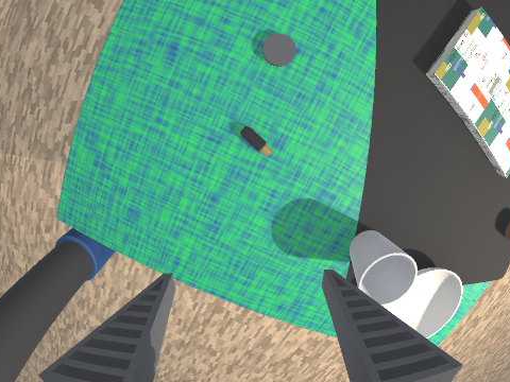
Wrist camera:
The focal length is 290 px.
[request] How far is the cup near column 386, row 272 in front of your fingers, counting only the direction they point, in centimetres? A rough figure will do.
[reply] Something like 23 centimetres.
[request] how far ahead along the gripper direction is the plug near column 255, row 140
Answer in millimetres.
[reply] 267 millimetres along the approach axis.
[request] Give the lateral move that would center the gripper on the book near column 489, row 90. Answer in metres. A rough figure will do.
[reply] I'd say 0.36 metres right.
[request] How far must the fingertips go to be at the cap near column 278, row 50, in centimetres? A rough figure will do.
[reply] I estimate 30 centimetres.
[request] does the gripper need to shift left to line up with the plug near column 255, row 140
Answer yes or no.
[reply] No.
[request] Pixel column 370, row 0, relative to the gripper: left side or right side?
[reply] Right, I think.
